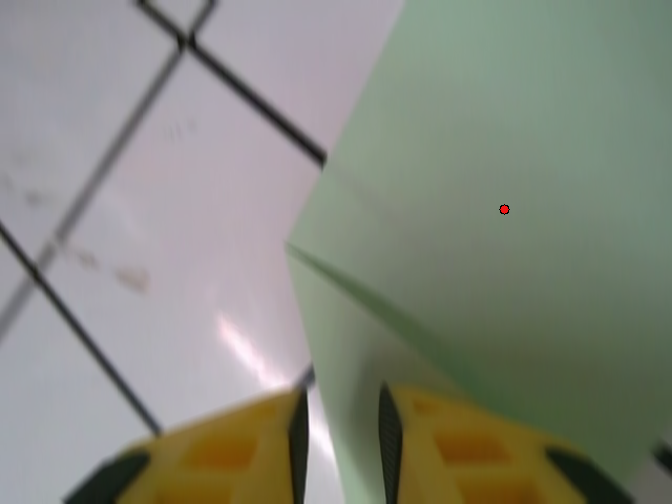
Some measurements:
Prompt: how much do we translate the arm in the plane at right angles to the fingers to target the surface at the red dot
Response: right: 3.9 cm, up: 3.8 cm

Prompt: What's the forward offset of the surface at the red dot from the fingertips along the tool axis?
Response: about 2.7 cm

